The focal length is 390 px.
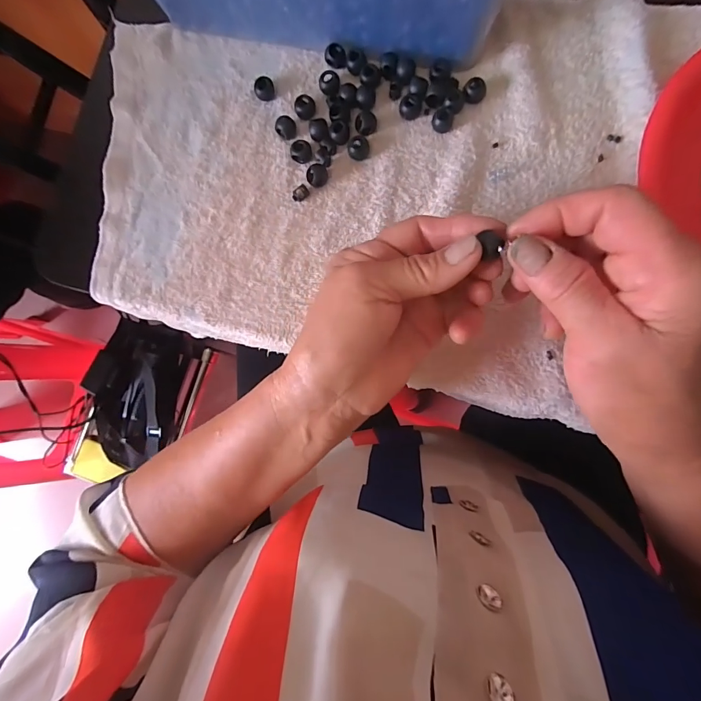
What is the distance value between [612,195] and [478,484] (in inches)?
8.46

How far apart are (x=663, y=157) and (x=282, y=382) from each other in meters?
0.28

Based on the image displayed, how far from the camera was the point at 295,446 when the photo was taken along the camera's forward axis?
220 mm

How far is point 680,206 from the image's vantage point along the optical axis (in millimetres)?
250

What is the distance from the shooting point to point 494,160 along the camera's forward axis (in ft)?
0.90

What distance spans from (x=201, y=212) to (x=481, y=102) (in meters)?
0.22

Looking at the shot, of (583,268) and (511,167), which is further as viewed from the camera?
(511,167)

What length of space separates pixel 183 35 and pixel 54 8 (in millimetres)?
645

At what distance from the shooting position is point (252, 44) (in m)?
0.30

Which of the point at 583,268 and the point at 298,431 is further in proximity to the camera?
the point at 298,431

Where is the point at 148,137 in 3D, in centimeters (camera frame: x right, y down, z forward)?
(-15.9, -16.8, 30.3)

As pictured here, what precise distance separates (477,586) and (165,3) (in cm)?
44.8

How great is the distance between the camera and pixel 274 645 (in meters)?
0.17

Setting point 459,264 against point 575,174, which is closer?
point 459,264

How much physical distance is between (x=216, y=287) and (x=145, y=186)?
103 millimetres

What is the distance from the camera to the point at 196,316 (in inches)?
11.19

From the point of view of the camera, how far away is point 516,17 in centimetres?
28.3

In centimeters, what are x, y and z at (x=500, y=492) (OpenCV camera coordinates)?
(11.2, 10.6, 28.7)

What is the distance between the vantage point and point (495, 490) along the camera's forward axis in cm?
28.9

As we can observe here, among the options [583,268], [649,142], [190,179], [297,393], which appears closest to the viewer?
[583,268]

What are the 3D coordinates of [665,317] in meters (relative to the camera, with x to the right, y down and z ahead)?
(0.121, -0.013, 0.148)

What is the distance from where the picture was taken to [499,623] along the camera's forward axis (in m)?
0.18

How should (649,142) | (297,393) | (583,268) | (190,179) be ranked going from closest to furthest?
(583,268) < (297,393) < (649,142) < (190,179)
